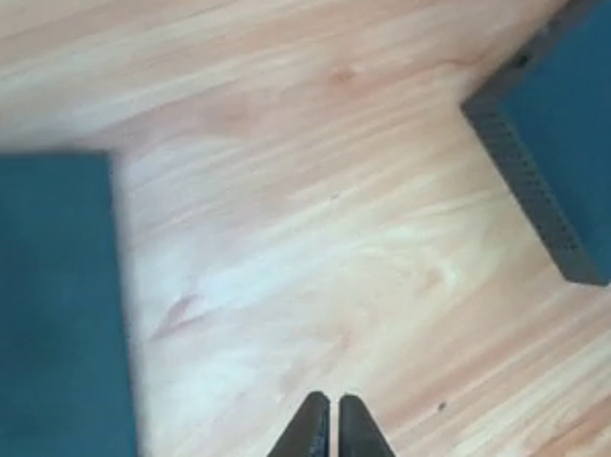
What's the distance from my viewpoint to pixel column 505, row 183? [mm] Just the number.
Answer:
349
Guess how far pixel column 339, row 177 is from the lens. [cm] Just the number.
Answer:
31.3
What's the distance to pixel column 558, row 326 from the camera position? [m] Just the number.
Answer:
0.366
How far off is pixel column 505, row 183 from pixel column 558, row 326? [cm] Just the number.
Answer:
7.4
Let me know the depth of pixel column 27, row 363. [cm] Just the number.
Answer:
22.9
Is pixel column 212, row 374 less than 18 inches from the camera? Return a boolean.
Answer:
True
